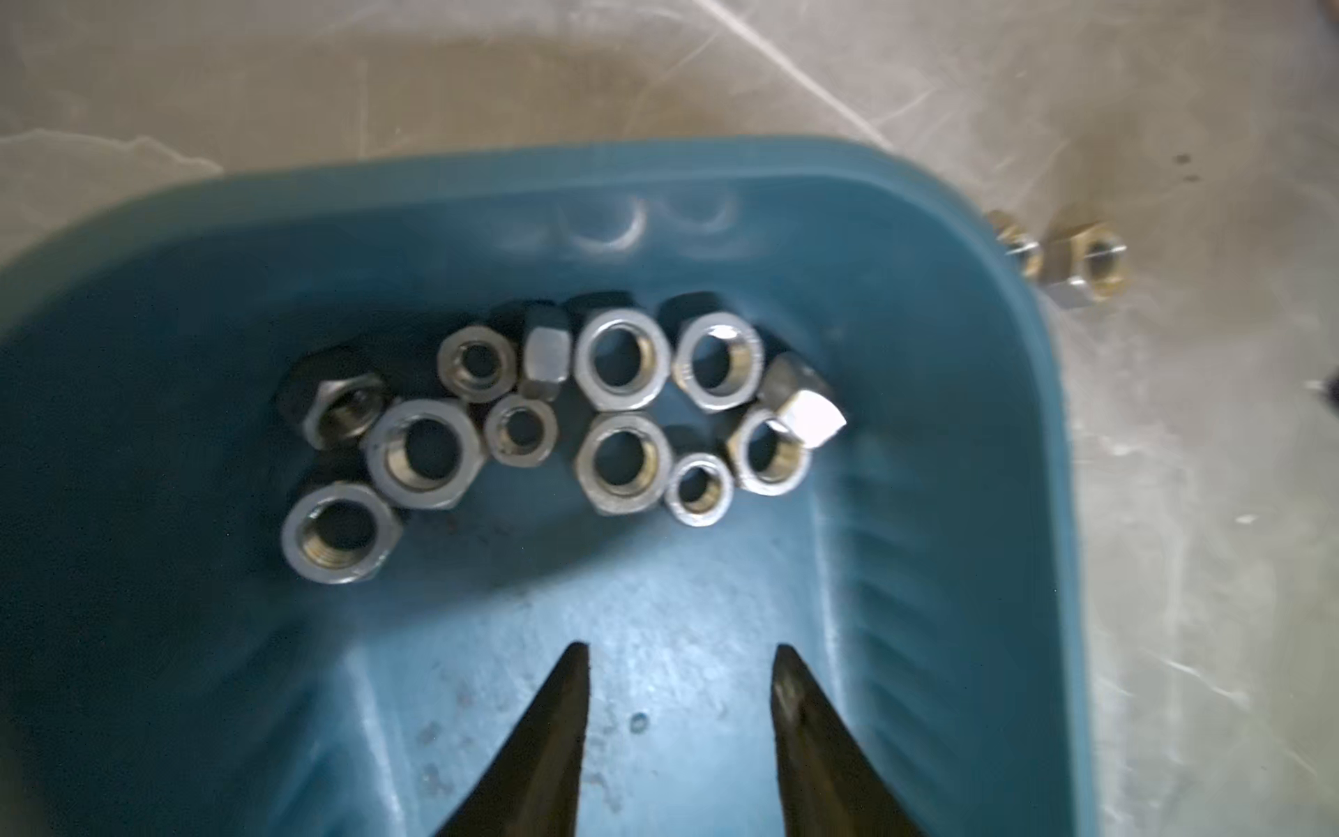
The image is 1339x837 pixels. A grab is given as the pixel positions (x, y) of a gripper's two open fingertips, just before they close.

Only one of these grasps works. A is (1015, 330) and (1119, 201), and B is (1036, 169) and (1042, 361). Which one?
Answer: A

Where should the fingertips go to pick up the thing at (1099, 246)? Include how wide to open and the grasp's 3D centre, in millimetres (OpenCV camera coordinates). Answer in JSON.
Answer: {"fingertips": [[1009, 247], [1130, 287]], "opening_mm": 58, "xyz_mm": [141, -46, 164]}

